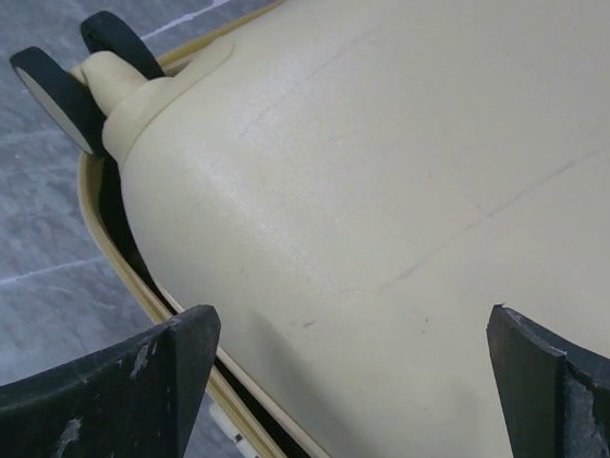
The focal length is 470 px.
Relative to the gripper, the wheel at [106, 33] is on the left.
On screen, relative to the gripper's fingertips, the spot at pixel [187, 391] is lower.
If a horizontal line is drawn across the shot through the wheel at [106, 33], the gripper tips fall below it.
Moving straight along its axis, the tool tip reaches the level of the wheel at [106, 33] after 13.9 centimeters.
